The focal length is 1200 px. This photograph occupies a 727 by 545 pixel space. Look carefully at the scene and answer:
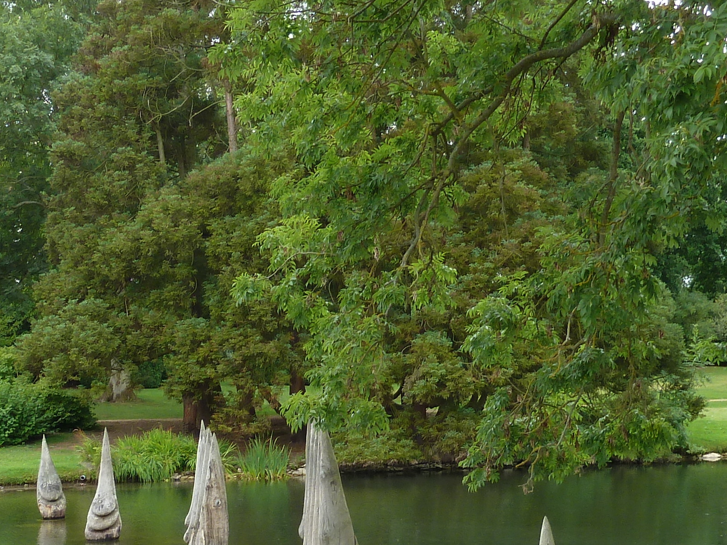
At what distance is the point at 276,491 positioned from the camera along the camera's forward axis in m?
25.3

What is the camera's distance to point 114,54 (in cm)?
3064

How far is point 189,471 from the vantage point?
92.4 feet

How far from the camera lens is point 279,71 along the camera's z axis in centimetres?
966

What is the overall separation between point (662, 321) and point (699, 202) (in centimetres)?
2299

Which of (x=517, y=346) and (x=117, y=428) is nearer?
(x=517, y=346)

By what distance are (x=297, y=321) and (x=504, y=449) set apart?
2322mm

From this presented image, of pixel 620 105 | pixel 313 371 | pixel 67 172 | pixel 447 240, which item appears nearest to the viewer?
pixel 620 105

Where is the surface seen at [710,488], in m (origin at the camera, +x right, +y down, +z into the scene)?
(7.17, 4.49, 25.00)

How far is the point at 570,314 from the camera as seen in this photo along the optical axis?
8234mm

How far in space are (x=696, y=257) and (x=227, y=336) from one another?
87.6ft

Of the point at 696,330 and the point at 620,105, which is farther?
the point at 696,330

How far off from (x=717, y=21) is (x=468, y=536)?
548 inches

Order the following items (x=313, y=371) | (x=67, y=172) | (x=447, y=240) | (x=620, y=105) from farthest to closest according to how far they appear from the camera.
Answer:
(x=67, y=172)
(x=447, y=240)
(x=313, y=371)
(x=620, y=105)

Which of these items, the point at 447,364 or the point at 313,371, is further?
the point at 447,364

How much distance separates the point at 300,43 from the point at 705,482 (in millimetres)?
19758

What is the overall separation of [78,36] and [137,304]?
429 inches

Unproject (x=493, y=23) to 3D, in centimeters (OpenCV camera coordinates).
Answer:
(92, -176, 889)

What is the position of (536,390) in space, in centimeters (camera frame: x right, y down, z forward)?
(118, 81, 825)

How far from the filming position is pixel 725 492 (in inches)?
954

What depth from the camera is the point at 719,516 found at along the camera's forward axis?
21160 mm

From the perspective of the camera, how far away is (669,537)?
19.2m

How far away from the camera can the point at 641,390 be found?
53.6ft
